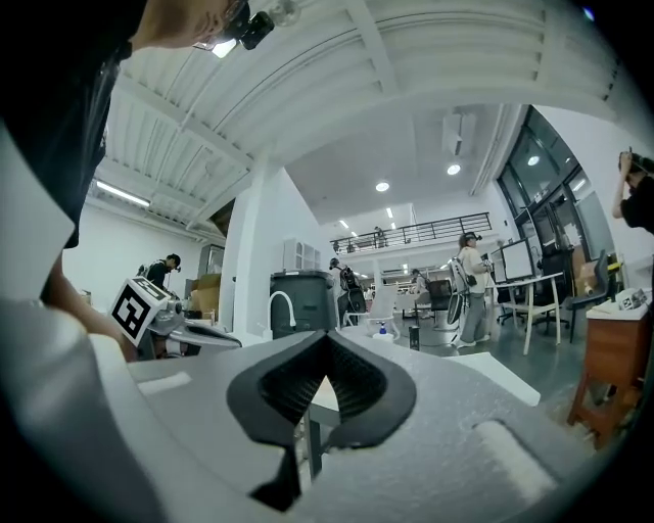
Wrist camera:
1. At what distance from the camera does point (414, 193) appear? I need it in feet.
18.6
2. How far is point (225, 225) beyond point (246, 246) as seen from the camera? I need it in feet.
5.5
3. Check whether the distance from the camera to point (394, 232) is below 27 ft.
yes
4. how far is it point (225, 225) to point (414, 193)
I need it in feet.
22.1
